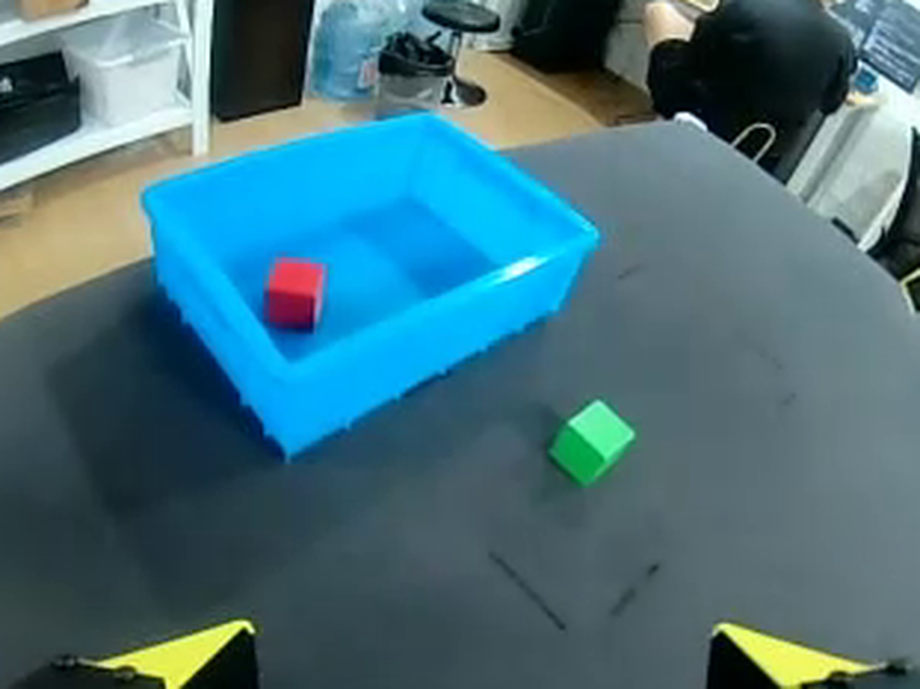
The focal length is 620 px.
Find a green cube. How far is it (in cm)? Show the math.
Location: (593, 442)
Edge pixels: (560, 471), (617, 415)
Size in pixels = √((617 - 560)² + (471 - 415)²) = 80 px
Real size ≈ 4.3 cm
Distance = focal length × real size / size in pixels = 620 × 4.3 / 80 = 33.3 cm
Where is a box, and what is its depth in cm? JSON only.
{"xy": [397, 350], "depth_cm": 30.3}
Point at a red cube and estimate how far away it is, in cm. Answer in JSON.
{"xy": [294, 288], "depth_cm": 32.8}
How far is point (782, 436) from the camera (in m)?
0.41
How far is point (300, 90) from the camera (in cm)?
187.7
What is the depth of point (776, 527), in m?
0.35
